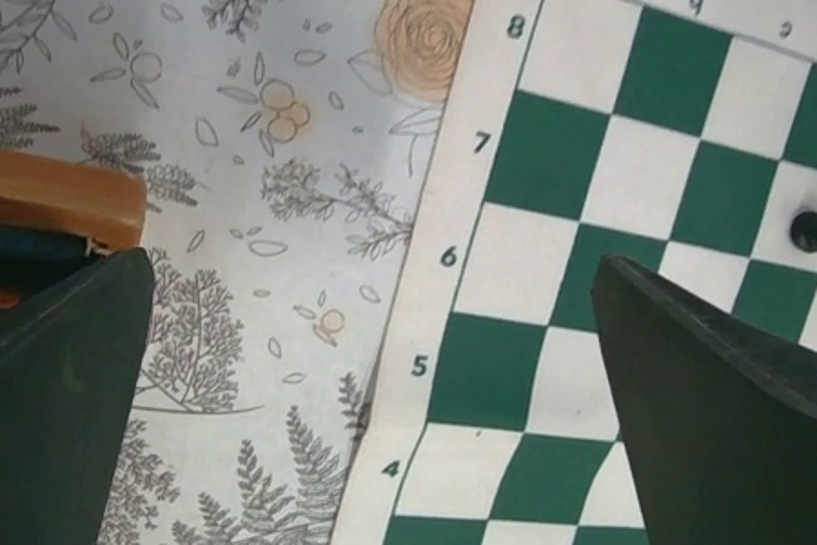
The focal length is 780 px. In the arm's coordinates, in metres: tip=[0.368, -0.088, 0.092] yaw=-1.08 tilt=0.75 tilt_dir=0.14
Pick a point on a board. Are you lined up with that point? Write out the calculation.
Board: at (685, 104)
Going straight down, the gripper lands at: (289, 186)
Gap right in the picture ≈ 0.135 m
Gap up in the picture ≈ 0.022 m
Picture right, in the arm's axes = (cos(yaw), sin(yaw)) = (cos(-1.08), sin(-1.08)) = (0.471, -0.882)
Picture up, in the arm's axes = (-sin(yaw), cos(yaw)) = (0.882, 0.471)
Move = gap right × picture right + gap up × picture up = 0.135 × (0.471, -0.882) + 0.022 × (0.882, 0.471) = (0.083, -0.109) m
Target = tip + move = (0.368, -0.088) + (0.083, -0.109) = (0.451, -0.197) m
Distance to move = √(0.083² + (-0.109)²) = 0.137 m
Lined up (within 0.02 m)? 0.137 ≥ 0.02, so no
